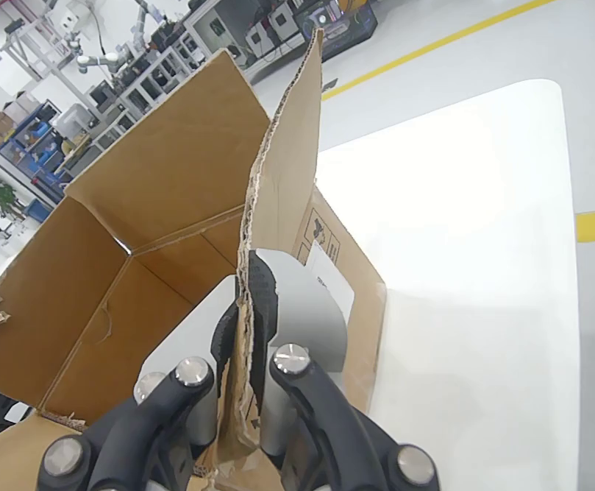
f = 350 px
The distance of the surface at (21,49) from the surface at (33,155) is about 166.8 centimetres.
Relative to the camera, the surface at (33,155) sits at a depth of 504.0 centimetres.
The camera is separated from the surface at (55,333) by 37.4 centimetres.
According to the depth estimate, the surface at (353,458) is 6.4 centimetres from the camera.
